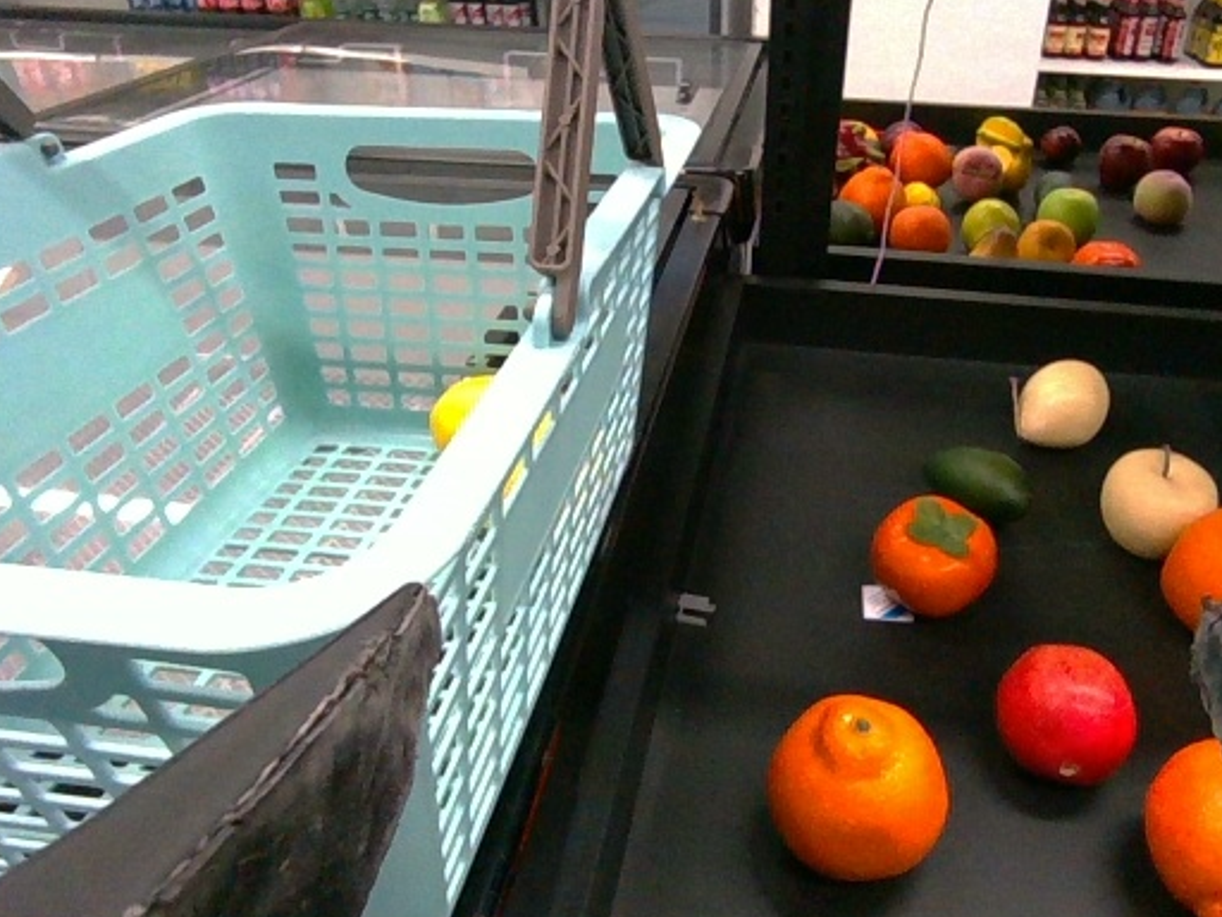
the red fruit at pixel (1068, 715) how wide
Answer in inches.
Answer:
3.0in.
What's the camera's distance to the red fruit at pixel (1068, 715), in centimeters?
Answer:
52.7cm.
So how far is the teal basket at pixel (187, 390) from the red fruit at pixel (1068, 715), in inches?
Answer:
19.5in.
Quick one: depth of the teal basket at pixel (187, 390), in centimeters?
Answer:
47.1cm.
